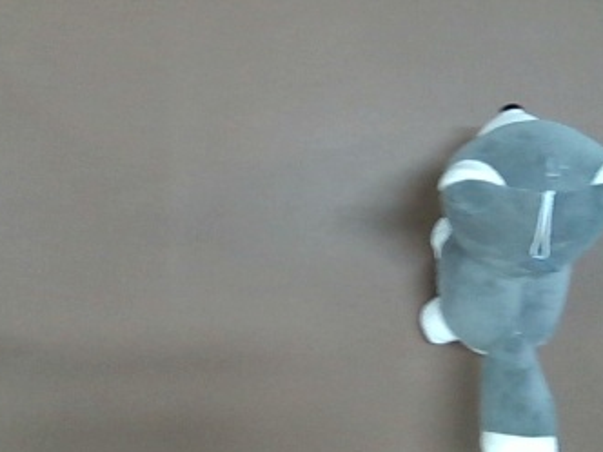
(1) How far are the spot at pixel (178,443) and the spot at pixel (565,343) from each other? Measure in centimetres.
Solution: 35.5 cm
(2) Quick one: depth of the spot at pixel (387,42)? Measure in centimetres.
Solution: 63.5 cm
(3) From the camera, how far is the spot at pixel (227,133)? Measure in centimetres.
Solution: 63.1 cm
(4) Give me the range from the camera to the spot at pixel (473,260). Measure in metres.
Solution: 0.537 m
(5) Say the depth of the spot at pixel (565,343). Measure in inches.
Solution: 24.8 in
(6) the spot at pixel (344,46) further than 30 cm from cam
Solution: Yes
